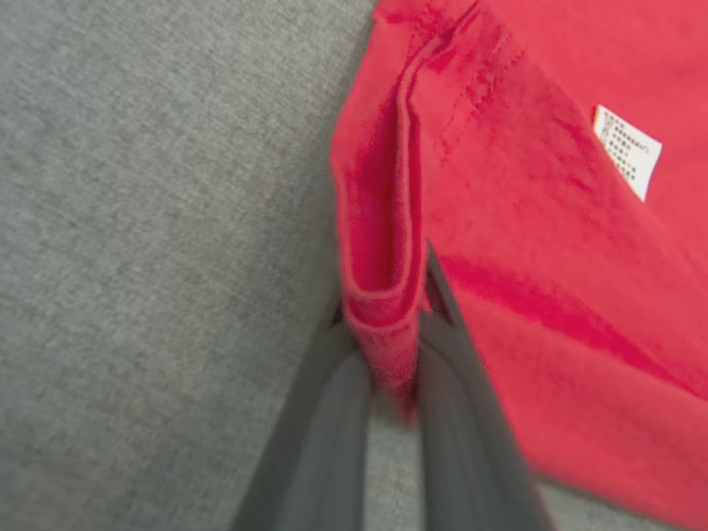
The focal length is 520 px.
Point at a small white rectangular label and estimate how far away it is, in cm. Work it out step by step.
Location: (634, 149)
Edges: (598, 105), (651, 172)
Span in the image = sqrt((651 - 598)^2 + (172 - 105)^2) = 85 px
Physical span ≈ 2.9 cm
Distance from the camera = focal length * physical span / span in the image = 520 * 2.9 / 85 = 17.7 cm
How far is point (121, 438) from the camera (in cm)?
9.0
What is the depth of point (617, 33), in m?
0.18
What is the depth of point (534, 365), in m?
0.12
